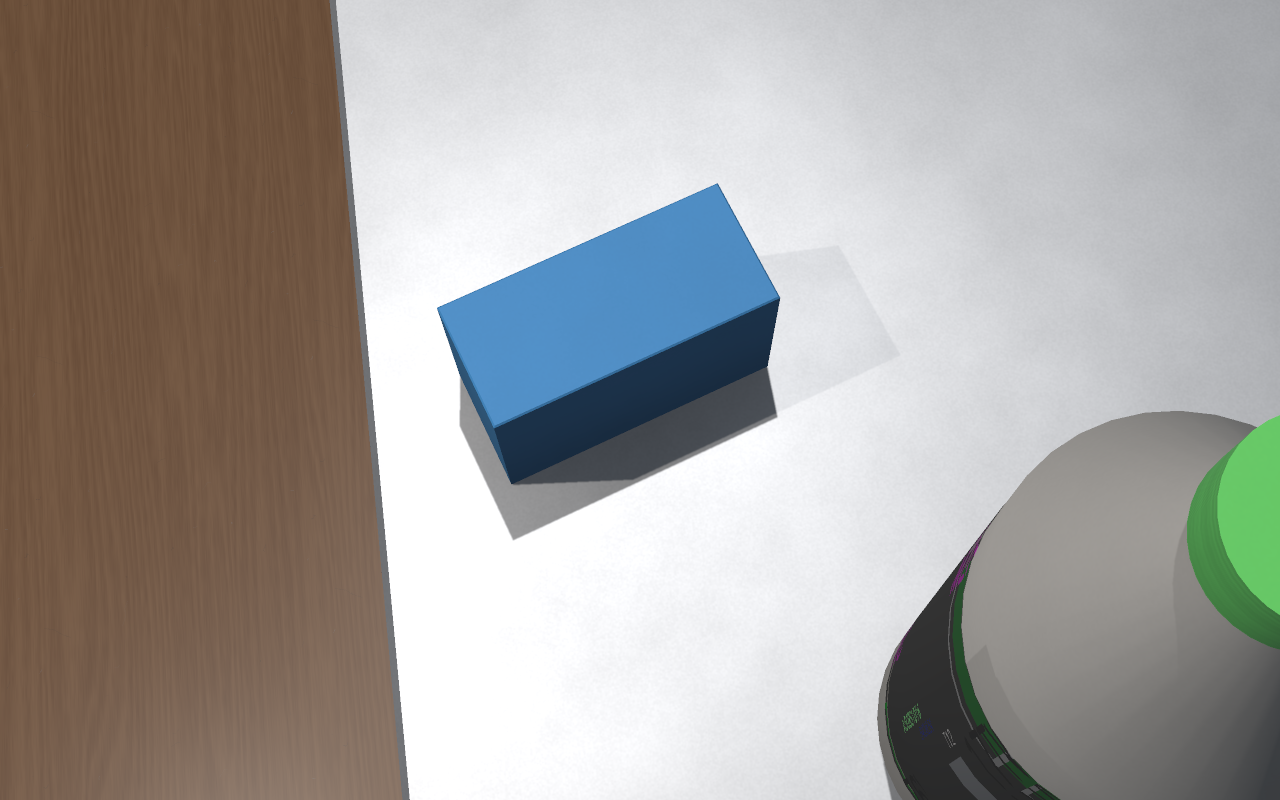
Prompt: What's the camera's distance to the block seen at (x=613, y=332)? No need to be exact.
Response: 0.38 metres

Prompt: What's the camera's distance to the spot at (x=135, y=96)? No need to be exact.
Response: 1.15 metres

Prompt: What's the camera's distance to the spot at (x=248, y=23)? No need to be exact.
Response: 1.16 metres

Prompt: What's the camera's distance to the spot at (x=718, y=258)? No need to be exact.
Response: 0.39 metres

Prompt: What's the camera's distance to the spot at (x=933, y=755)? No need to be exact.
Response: 0.34 metres

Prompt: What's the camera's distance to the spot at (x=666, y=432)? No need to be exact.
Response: 0.42 metres

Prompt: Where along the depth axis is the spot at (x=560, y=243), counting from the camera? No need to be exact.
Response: 0.44 metres

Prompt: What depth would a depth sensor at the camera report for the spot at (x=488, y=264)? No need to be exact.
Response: 0.44 metres

